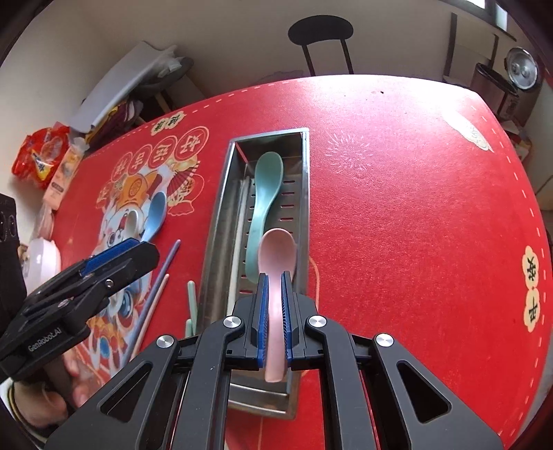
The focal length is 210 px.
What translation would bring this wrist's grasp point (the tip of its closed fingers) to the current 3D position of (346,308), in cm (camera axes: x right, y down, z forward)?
(6.7, 3.6, 5.1)

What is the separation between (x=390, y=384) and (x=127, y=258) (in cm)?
14.0

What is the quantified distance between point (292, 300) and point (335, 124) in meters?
0.258

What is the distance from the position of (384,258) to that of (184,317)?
22.5 cm

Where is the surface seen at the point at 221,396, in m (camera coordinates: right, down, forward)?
(-0.016, 0.050, 0.049)

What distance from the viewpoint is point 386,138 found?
234mm

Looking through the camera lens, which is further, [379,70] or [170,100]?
[170,100]

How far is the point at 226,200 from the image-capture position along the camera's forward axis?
22.1cm

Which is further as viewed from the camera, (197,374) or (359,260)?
(359,260)

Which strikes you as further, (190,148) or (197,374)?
(190,148)

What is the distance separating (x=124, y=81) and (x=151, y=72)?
13.7 centimetres

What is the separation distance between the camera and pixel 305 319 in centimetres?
8.2

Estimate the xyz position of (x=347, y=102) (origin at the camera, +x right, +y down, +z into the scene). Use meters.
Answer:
(0.116, -0.198, 0.275)

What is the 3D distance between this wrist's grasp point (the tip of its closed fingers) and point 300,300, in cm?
3.6

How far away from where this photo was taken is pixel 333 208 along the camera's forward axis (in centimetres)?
22.0

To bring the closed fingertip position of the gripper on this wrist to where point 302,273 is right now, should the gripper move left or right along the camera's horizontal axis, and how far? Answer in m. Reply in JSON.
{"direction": "right", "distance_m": 0.022}

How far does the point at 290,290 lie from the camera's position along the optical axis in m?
0.102

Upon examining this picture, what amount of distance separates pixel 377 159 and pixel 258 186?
0.149 metres

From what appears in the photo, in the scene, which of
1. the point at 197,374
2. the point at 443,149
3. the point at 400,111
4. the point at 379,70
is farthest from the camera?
the point at 379,70

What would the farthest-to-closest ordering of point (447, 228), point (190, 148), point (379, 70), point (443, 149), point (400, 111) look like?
1. point (379, 70)
2. point (190, 148)
3. point (400, 111)
4. point (443, 149)
5. point (447, 228)

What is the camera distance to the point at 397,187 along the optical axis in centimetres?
20.8

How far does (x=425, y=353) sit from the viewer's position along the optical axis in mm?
139

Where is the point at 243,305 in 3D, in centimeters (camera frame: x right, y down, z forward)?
(-1.3, 3.5, 9.5)

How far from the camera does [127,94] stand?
1.998 feet

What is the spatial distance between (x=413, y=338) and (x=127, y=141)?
686 mm

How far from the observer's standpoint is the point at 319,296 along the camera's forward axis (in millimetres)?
191

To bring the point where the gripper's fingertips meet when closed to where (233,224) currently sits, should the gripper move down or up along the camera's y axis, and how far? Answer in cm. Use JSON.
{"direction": "up", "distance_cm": 4.3}
